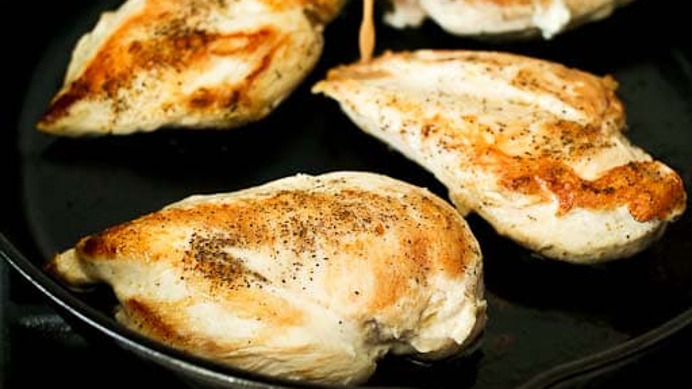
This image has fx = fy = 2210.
| the chicken breast at (x=295, y=277) observed depth | 0.83m |
| the chicken breast at (x=295, y=277) real-world length | 0.17m |
